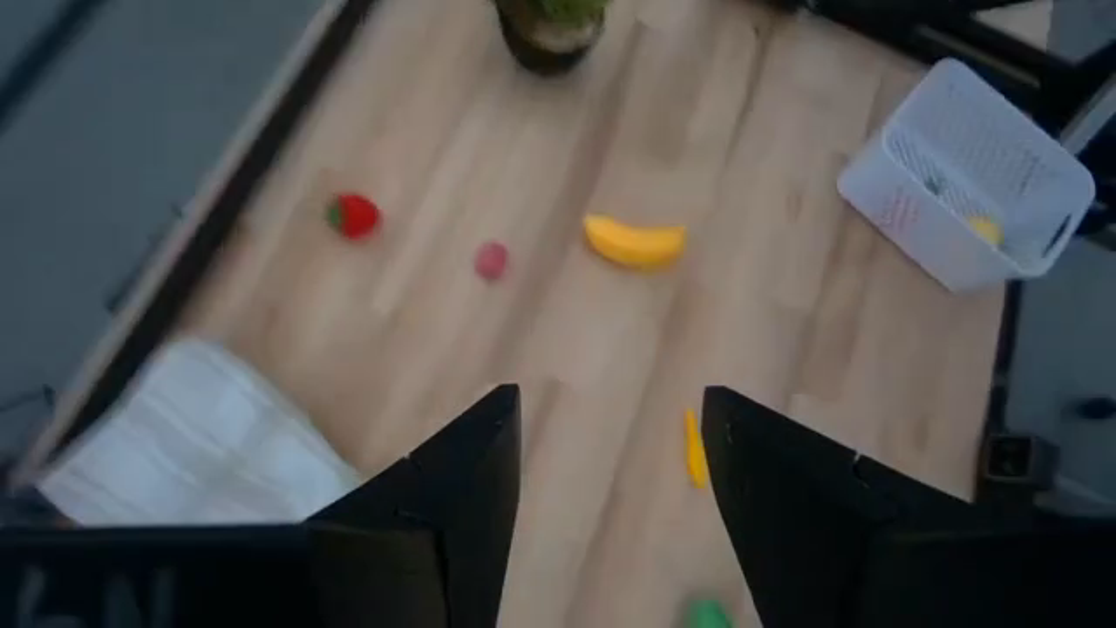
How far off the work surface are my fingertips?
around 38.4 cm
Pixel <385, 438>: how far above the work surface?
around 0.0 cm
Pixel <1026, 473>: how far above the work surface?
around 4.9 cm
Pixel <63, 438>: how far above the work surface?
around 1.7 cm
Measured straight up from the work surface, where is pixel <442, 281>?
around 0.0 cm
